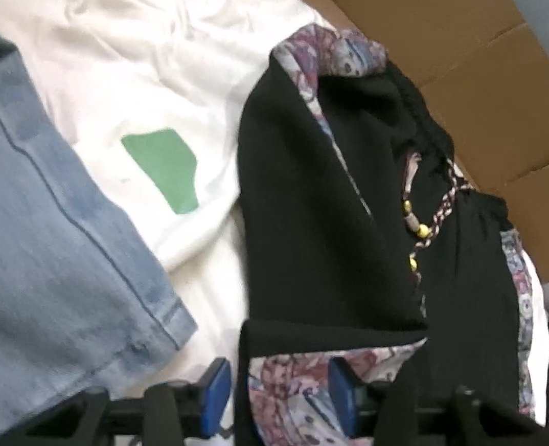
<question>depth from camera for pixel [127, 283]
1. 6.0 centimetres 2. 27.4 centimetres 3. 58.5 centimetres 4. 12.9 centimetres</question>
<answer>4. 12.9 centimetres</answer>
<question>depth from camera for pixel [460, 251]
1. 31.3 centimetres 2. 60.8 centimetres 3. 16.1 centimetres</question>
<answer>1. 31.3 centimetres</answer>
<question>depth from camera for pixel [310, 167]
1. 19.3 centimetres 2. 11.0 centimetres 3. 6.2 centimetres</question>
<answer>1. 19.3 centimetres</answer>
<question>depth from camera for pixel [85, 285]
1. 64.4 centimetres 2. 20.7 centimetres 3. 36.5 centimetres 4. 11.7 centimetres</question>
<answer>4. 11.7 centimetres</answer>
